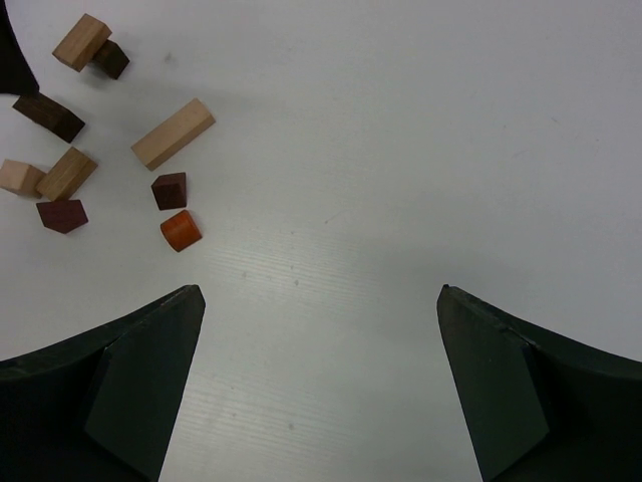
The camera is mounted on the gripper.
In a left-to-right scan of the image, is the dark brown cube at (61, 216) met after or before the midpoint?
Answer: before
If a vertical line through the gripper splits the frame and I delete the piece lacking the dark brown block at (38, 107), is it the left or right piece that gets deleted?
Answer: right
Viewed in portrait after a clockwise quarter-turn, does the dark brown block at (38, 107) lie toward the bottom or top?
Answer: top
